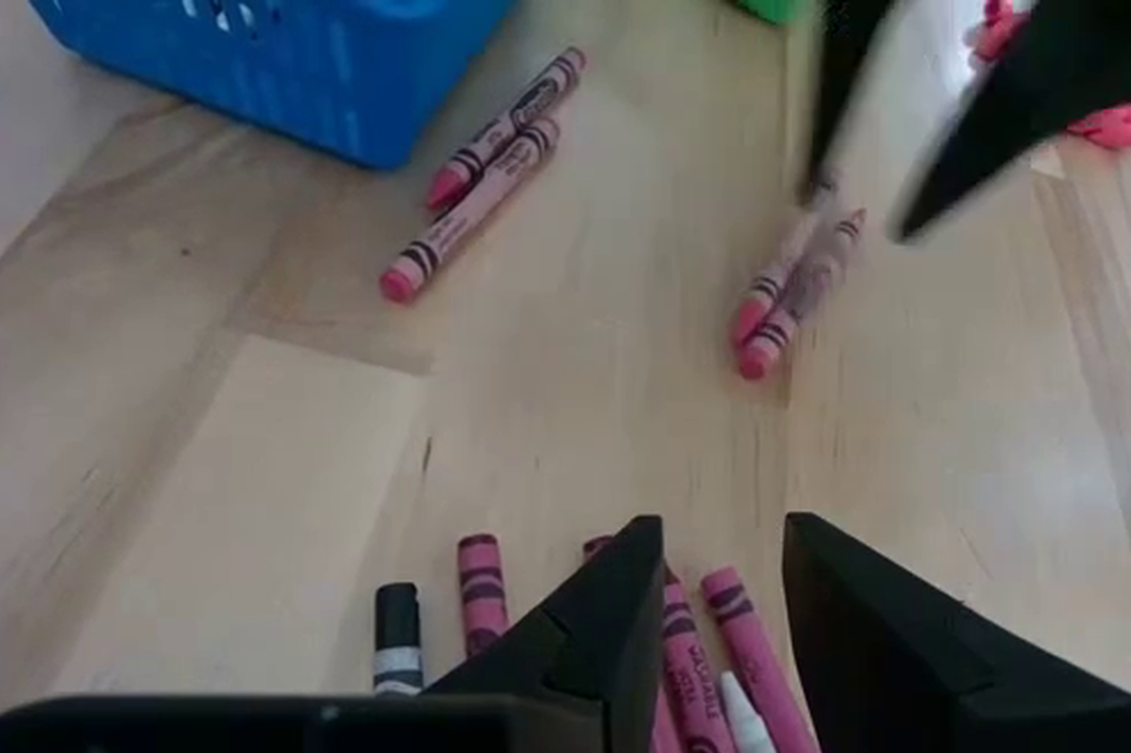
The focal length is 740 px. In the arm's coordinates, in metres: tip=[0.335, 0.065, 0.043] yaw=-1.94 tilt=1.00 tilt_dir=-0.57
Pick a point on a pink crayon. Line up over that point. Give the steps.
Pink crayon: at (431, 249)
Going straight down, the gripper lands at: (632, 652)
Offset right in the picture ≈ -0.058 m
Offset up in the picture ≈ 0.092 m
Picture right, in the arm's axes = (cos(yaw), sin(yaw)) = (cos(-1.94), sin(-1.94)) = (-0.361, -0.933)
Picture up, in the arm's axes = (-sin(yaw), cos(yaw)) = (0.933, -0.361)
Move = offset right · picture right + offset up · picture up = -0.058 · (-0.361, -0.933) + 0.092 · (0.933, -0.361) = (0.107, 0.021) m
Goal = tip + move = (0.335, 0.065) + (0.107, 0.021) = (0.442, 0.086) m
Length of the move = √(0.107² + 0.021²) = 0.109 m
Already lined up (within 0.02 m)? 0.109 ≥ 0.02, so no
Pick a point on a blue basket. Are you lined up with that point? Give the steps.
Blue basket: at (331, 69)
Going straight down, the gripper lands at: (632, 652)
Offset right in the picture ≈ -0.087 m
Offset up in the picture ≈ 0.120 m
Picture right, in the arm's axes = (cos(yaw), sin(yaw)) = (cos(-1.94), sin(-1.94)) = (-0.361, -0.933)
Picture up, in the arm's axes = (-sin(yaw), cos(yaw)) = (0.933, -0.361)
Move = offset right · picture right + offset up · picture up = -0.087 · (-0.361, -0.933) + 0.120 · (0.933, -0.361) = (0.143, 0.038) m
Goal = tip + move = (0.335, 0.065) + (0.143, 0.038) = (0.478, 0.103) m
Length of the move = √(0.143² + 0.038²) = 0.148 m
Lined up (within 0.02 m)? 0.148 ≥ 0.02, so no
